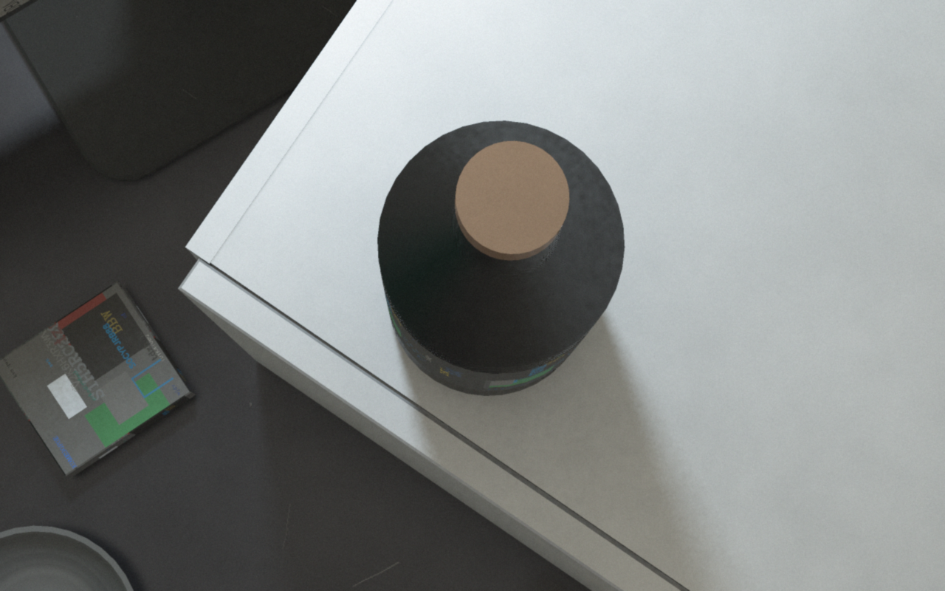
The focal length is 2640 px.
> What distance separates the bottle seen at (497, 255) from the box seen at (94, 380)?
It's about 74 centimeters.
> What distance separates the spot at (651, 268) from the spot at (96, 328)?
It's about 50 centimeters.
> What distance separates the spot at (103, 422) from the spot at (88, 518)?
It's about 6 centimeters.
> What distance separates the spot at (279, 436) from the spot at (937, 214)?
It's about 53 centimeters.
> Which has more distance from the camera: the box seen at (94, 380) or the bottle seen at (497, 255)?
The farther one is the box.
